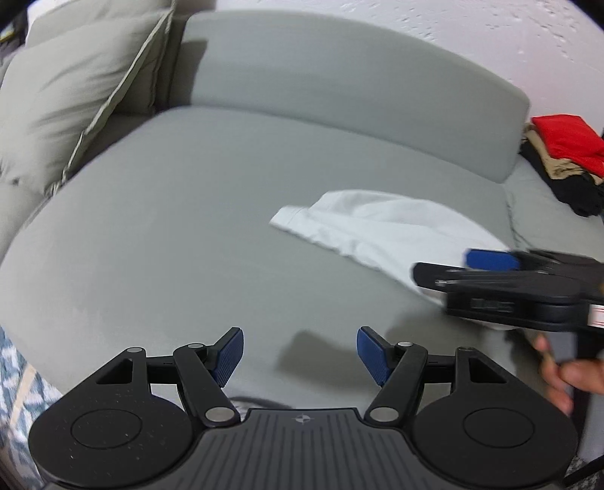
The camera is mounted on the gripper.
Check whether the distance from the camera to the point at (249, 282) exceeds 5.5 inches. Yep
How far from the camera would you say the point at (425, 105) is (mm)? I'd estimate 517 millimetres.
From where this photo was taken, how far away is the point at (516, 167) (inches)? That's 21.1 inches.
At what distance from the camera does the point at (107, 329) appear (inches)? I'd say 9.5 inches.
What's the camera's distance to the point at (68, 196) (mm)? Roughly 360 millimetres.
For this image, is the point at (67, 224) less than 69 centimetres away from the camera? Yep
